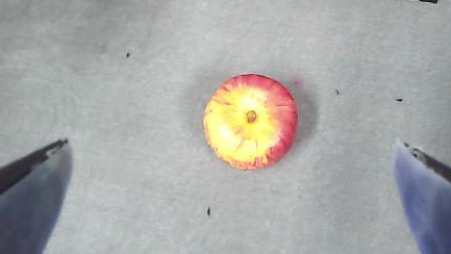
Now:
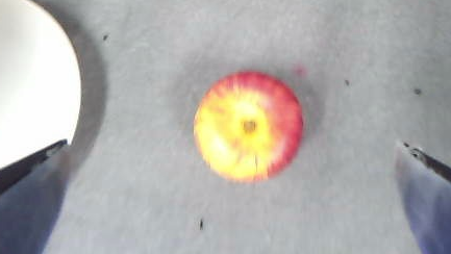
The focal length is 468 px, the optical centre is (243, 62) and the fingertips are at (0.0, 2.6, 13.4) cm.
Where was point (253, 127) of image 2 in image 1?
[254, 116]
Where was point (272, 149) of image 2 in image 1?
[270, 134]
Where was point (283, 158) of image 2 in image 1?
[280, 143]
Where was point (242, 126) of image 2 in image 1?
[244, 115]
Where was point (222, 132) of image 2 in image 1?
[227, 121]
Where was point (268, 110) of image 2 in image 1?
[267, 102]
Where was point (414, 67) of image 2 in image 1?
[396, 79]
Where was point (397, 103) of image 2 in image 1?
[381, 109]
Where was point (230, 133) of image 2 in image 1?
[234, 122]
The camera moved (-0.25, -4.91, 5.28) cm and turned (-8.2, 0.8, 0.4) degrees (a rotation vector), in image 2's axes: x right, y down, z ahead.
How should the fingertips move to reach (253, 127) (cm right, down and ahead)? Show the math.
Same point in image 1: (254, 116)
Lens distortion: small
Corrected for the turn = (254, 116) rotated by (8.2, -0.8, -0.4) degrees = (248, 49)
Parallax in y = 49 − 127 = -78 px
Pixels from centre = 49 − 62 = -13 px
Depth = (focal length × move down − pixels from centre × move ahead) ÷ parallax = (468 × (-4.91) − (-13) × 5.28) ÷ (-78) = (-2297.88 − (-68.64)) ÷ (-78) = -2229.24 ÷ (-78) = 28.6 cm
Right of the camera = (x − centre x) × depth ÷ focal length = (253 − 243) × 28.6 ÷ 468 = 0.6 cm
Down from the camera = (y − centre y) × depth ÷ focal length = (127 − 62) × 28.6 ÷ 468 = 4.0 cm
Offset = (right, down, depth) − fingertips = (0.6, 4.0, 28.6) − (0.0, 2.6, 13.4) = (0.6, 1.4, 15.2) cm
If I closed now, would that point be between the fingertips? no
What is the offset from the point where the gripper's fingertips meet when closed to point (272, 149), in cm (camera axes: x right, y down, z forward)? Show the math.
Same point in image 1: (270, 134)
Lens distortion: small
Corrected for the turn = (270, 134) rotated by (8.2, -0.8, -0.4) degrees = (263, 66)
Parallax in y = 66 − 149 = -83 px
Pixels from centre = 66 − 62 = 4 px
Depth = (focal length × move down − pixels from centre × move ahead) ÷ parallax = (468 × (-4.91) − 4 × 5.28) ÷ (-83) = (-2297.88 − 21.12) ÷ (-83) = -2319 ÷ (-83) = 27.9 cm
Right of the camera = (x − centre x) × depth ÷ focal length = (272 − 243) × 27.9 ÷ 468 = 1.7 cm
Down from the camera = (y − centre y) × depth ÷ focal length = (149 − 62) × 27.9 ÷ 468 = 5.2 cm
Offset = (right, down, depth) − fingertips = (1.7, 5.2, 27.9) − (0.0, 2.6, 13.4) = (1.7, 2.6, 14.5) cm
If I closed now, would that point be between the fingertips? no
